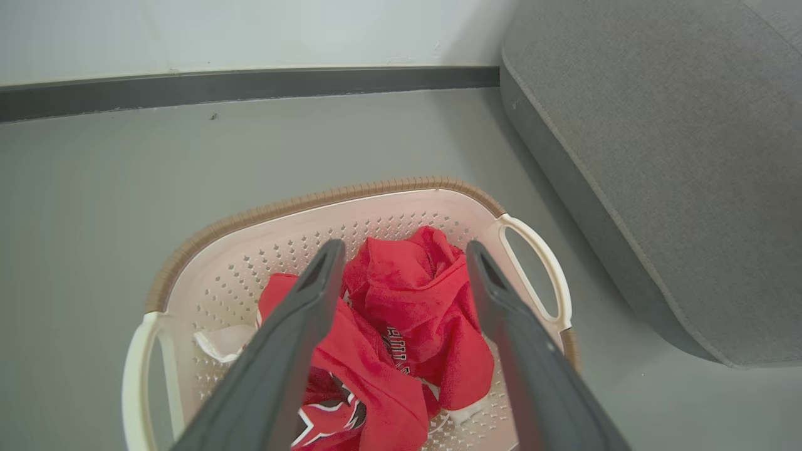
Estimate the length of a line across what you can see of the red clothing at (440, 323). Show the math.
Actual size: about 18.0 cm
Edges: (378, 240), (489, 389)
Size in the image = sqrt((489 - 378)^2 + (389 - 240)^2) = 186 px
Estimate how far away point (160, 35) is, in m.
0.352
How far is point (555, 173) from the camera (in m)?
0.457
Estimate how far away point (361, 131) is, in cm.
49.7
